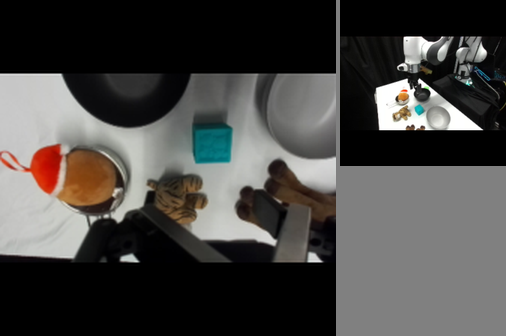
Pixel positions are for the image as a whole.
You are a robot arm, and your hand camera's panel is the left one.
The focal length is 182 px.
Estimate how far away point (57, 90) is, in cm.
30.8
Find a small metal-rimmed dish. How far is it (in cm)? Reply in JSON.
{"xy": [119, 167], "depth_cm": 30.7}
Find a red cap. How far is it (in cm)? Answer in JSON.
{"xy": [45, 170], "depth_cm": 26.2}
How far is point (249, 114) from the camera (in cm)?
31.3
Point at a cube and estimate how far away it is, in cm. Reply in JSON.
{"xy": [212, 141], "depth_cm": 28.5}
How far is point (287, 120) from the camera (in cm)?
31.5
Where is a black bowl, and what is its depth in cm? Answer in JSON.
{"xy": [126, 96], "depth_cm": 30.6}
